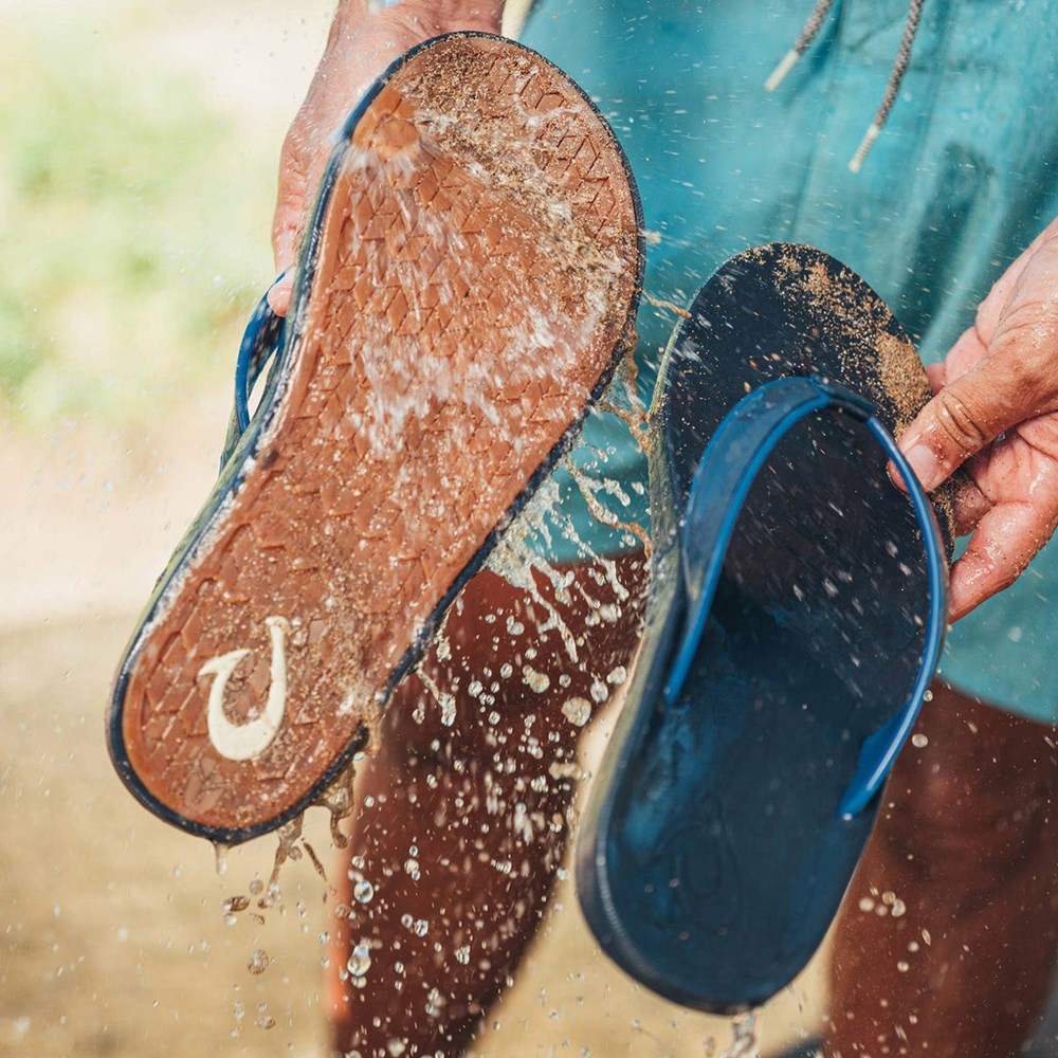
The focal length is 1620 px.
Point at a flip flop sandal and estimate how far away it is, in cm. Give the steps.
Position in the image: (381, 426)
Opposite edges: (184, 826), (559, 71)
Apparent span = √((559 - 184)² + (826 - 71)²) = 843 px
Physical span ≈ 29.3 cm
Distance = focal length × physical span / apparent span = 1620 × 29.3 / 843 = 56.3 cm
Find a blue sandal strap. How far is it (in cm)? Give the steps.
Position in the image: (725, 510)
Opposite edges: (744, 399), (883, 780)
Apparent span = √((883 - 744)² + (780 - 399)²) = 406 px
Physical span ≈ 13.9 cm
Distance = focal length × physical span / apparent span = 1620 × 13.9 / 406 = 55.5 cm
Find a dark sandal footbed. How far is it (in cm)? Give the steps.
Position in the image: (767, 632)
Opposite edges: (704, 1007), (825, 256)
Apparent span = √((825 - 704)² + (1007 - 256)²) = 761 px
Physical span ≈ 26.7 cm
Distance = focal length × physical span / apparent span = 1620 × 26.7 / 761 = 56.8 cm
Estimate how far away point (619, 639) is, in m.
0.75
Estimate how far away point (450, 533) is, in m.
0.57
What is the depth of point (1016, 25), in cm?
68.4
